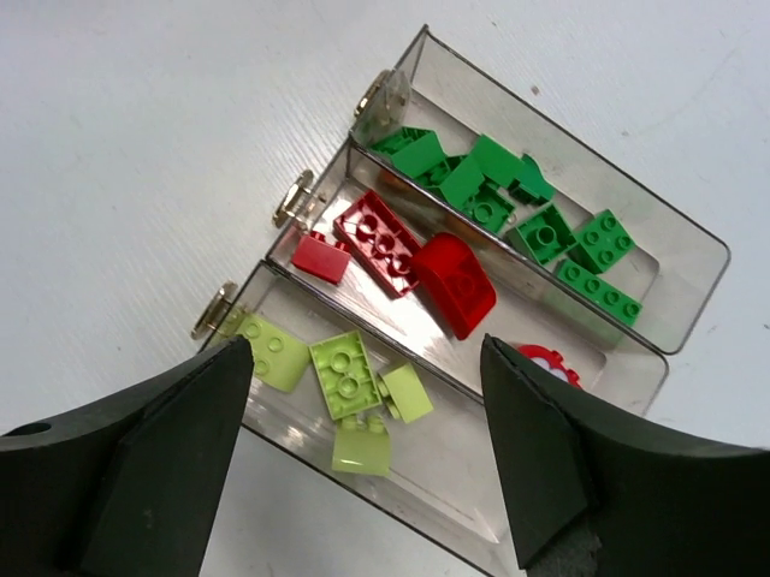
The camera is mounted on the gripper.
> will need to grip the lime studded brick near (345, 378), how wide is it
3.3 centimetres
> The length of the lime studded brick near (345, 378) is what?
4.7 centimetres
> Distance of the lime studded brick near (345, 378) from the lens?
28.6 centimetres
